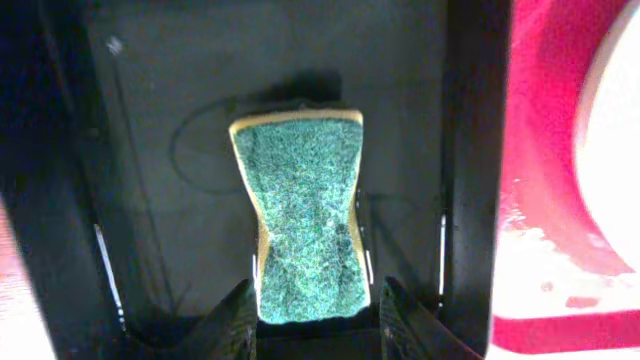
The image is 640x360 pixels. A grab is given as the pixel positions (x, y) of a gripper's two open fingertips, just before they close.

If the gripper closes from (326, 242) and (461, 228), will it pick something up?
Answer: No

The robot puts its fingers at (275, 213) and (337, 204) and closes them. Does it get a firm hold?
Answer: No

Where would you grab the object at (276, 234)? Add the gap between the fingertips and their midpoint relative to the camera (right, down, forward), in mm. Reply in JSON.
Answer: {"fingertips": [[236, 214], [376, 202]], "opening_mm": 68, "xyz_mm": [-7, 13, 157]}

